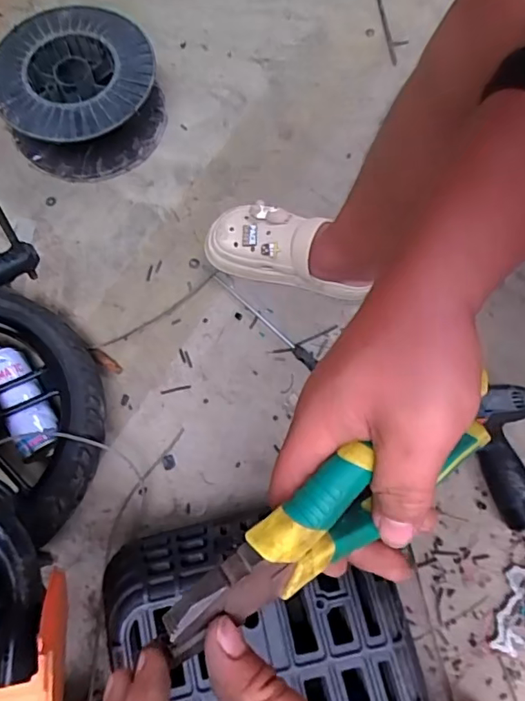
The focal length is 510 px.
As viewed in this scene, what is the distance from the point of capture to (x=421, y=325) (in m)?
0.211

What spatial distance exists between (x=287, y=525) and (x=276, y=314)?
61.5 cm

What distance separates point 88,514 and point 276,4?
105.1 cm

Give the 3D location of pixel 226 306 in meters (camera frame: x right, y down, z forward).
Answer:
(-0.058, -0.070, 0.814)

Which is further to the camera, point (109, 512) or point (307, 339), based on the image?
point (307, 339)

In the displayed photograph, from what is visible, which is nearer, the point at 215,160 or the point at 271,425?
the point at 271,425

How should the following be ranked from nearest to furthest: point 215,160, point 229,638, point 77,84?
point 229,638, point 77,84, point 215,160

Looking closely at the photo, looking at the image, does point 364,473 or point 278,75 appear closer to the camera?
point 364,473

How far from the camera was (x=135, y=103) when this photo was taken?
0.777 m

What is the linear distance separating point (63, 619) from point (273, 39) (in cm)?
104.6

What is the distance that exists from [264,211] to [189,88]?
1.204 feet

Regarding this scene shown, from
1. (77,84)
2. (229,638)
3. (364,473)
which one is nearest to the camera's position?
(229,638)

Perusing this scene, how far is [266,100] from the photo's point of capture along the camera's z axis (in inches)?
37.64

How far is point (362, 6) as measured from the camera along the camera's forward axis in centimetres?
109.9

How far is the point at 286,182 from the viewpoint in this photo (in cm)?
89.3

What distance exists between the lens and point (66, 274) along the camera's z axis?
0.821 m

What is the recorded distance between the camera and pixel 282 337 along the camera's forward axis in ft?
2.648

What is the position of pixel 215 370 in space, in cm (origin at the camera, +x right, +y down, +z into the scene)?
(-7.4, 3.0, 78.9)

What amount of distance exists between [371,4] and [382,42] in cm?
12.7

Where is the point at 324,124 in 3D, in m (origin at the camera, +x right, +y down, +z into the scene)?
(0.115, -0.424, 0.949)

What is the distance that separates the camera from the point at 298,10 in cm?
105.7

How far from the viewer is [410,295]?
0.722 ft

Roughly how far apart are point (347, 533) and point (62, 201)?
0.799m
